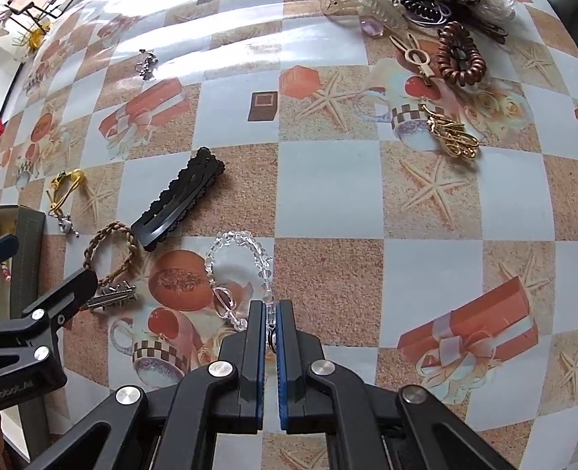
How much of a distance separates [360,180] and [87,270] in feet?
0.571

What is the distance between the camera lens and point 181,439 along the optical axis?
4.6 centimetres

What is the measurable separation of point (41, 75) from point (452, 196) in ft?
1.812

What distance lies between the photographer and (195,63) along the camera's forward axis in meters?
0.223

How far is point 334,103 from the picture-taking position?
0.193 meters

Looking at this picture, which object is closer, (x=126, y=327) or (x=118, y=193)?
(x=126, y=327)

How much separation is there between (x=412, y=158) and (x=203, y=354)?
0.188m

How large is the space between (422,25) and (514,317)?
230 mm

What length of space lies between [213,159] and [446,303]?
17.7 cm

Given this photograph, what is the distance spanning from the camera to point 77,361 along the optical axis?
203 millimetres

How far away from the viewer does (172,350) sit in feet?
0.614

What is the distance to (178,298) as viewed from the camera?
19.2 centimetres

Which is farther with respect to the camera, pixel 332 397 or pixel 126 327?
pixel 126 327

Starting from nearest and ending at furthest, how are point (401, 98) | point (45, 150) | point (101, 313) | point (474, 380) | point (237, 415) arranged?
point (237, 415)
point (474, 380)
point (401, 98)
point (101, 313)
point (45, 150)

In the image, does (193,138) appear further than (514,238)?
Yes

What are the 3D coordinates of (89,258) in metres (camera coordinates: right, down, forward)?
(-0.167, 0.020, 0.211)

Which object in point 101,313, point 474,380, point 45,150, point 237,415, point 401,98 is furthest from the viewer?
point 45,150

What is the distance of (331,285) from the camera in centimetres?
17.5

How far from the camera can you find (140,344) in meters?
0.193

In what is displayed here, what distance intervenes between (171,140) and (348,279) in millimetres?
167

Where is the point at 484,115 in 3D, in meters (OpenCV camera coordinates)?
(0.144, -0.086, 0.170)

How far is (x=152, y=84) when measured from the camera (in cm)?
23.0

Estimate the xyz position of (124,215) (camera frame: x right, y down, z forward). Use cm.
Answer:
(-13.1, -1.5, 21.2)
